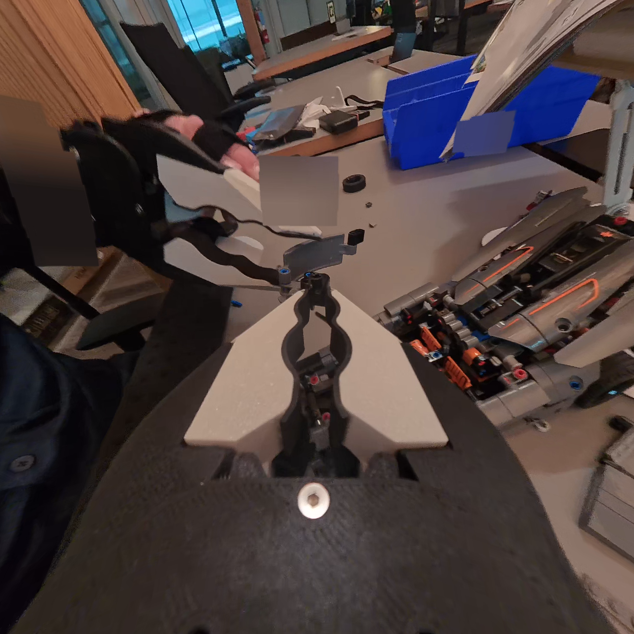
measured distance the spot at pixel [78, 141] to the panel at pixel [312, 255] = 14.9 cm
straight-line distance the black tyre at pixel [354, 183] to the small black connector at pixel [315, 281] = 43.6 cm
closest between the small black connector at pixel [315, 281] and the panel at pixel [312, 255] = the small black connector
